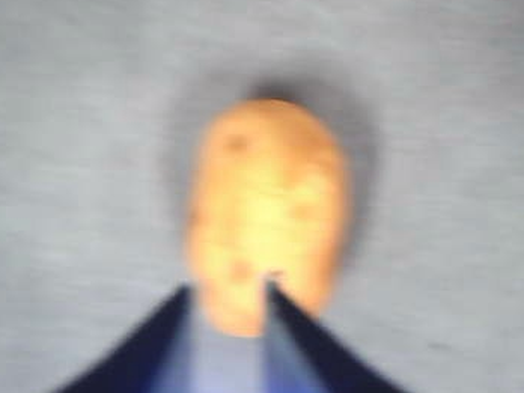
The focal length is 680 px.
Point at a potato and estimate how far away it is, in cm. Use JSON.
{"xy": [271, 184], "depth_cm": 25.3}
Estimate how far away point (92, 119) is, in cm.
32.2
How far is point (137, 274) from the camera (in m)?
0.321
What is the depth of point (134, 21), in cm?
31.3
